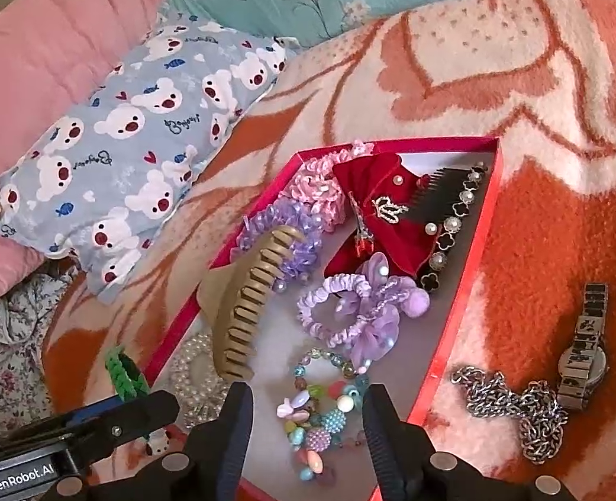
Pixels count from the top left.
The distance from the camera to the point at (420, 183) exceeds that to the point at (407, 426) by 17.6 centimeters.
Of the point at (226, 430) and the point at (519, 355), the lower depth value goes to the point at (226, 430).
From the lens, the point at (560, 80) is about 28.6 centimeters away.
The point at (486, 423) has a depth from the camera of 15.8 centimeters.
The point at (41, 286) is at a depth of 61.0 centimeters.
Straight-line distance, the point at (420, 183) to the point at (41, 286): 73.1 centimeters.
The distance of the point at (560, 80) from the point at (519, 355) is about 30.3 centimeters.
